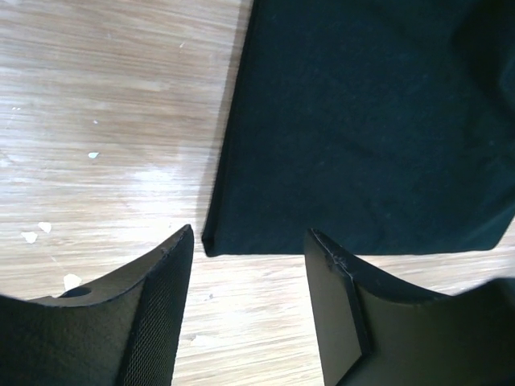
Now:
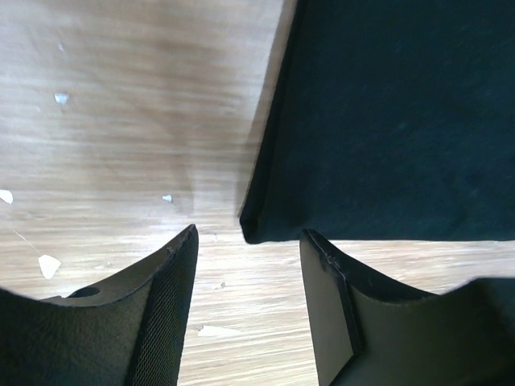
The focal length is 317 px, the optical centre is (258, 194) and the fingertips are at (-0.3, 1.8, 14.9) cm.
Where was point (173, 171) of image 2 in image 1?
[167, 203]
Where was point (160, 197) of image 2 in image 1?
[158, 223]
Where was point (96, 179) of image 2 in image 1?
[114, 211]
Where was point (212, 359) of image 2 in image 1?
[204, 370]
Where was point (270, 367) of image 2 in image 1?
[257, 378]
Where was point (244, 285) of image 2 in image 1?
[228, 296]
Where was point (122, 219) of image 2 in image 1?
[130, 242]
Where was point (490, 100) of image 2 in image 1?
[386, 144]
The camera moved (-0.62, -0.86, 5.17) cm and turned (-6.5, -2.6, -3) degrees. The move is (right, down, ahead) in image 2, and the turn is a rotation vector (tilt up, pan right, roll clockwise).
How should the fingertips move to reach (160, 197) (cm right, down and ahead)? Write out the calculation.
Same point in image 1: (158, 223)
Lens distortion: small
Corrected for the turn = (158, 223) rotated by (6.5, 2.6, 3) degrees = (173, 182)
Shift in y = 182 - 197 = -15 px
Pixels from centre = 182 - 194 = -12 px
Depth = (focal length × move down - pixels from centre × move ahead) / shift = (317 × (-0.86) - (-12) × 5.17) / (-15) = (-272.62 - (-62.04)) / (-15) = -210.58 / (-15) = 14.0 cm
Right of the camera = (x - centre x) × depth / focal length = (160 - 258) × 14.0 / 317 = -4.3 cm
Down from the camera = (y - centre y) × depth / focal length = (197 - 194) × 14.0 / 317 = 0.1 cm
From the fingertips = (right, down, depth) - fingertips = (-4.3, 0.1, 14.0) - (-0.3, 1.8, 14.9) = (-4.0, -1.7, -0.9) cm
Between the fingers? maybe
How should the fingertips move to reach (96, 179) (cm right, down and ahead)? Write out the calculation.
Same point in image 1: (114, 211)
Lens distortion: small
Corrected for the turn = (114, 211) rotated by (6.5, 2.6, 3) degrees = (131, 168)
Shift in x = 131 - 96 = 35 px
Pixels from centre = 131 - 258 = -127 px
Depth = (focal length × move right - pixels from centre × move ahead) / shift = (317 × (-0.62) - (-127) × 5.17) / 35 = (-196.54 - (-656.59)) / 35 = 460.05 / 35 = 13.1 cm
Right of the camera = (x - centre x) × depth / focal length = (96 - 258) × 13.1 / 317 = -6.7 cm
Down from the camera = (y - centre y) × depth / focal length = (179 - 194) × 13.1 / 317 = -0.6 cm
From the fingertips = (right, down, depth) - fingertips = (-6.7, -0.6, 13.1) - (-0.3, 1.8, 14.9) = (-6.4, -2.4, -1.8) cm
Between the fingers? no
